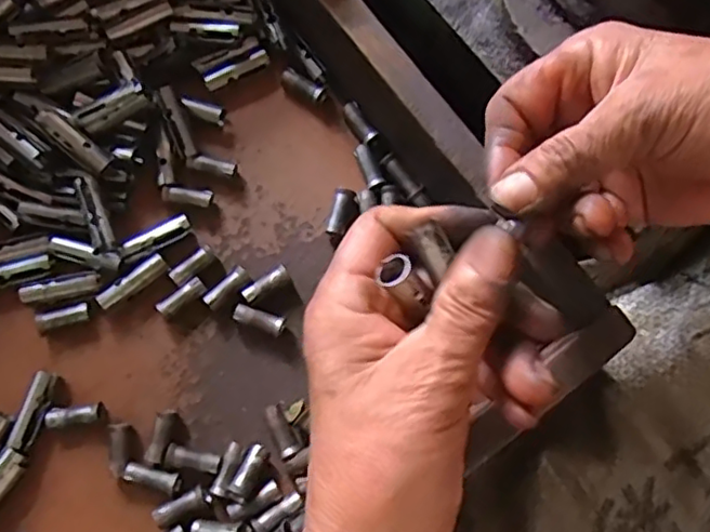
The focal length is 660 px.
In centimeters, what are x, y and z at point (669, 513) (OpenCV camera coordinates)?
(14.8, 11.6, 30.9)

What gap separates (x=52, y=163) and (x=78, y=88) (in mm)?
41

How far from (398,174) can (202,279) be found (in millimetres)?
113

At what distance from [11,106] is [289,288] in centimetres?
16.7

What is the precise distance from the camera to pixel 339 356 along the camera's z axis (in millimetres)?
215

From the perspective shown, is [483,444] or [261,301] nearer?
[483,444]

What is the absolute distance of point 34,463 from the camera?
0.304 meters

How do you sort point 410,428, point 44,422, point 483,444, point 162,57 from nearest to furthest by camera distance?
1. point 410,428
2. point 483,444
3. point 44,422
4. point 162,57

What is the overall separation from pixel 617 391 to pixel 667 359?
0.028 metres

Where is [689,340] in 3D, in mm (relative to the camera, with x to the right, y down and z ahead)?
(161, 36, 315)

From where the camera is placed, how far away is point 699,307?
0.320 metres

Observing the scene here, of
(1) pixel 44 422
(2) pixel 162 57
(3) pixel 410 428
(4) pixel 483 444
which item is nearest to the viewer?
(3) pixel 410 428

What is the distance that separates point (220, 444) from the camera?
0.316 metres

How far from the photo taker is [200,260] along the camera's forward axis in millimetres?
325

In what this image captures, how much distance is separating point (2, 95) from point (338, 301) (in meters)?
0.224

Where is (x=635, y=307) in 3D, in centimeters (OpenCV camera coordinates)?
(14.1, 2.1, 33.1)

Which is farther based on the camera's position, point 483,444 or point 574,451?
point 574,451

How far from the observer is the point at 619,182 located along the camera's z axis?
0.840 ft

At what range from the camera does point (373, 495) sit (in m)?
0.197

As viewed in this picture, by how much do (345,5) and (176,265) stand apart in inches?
5.88

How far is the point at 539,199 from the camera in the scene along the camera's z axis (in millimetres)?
230

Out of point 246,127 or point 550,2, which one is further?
point 246,127

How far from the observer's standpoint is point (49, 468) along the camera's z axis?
0.307m
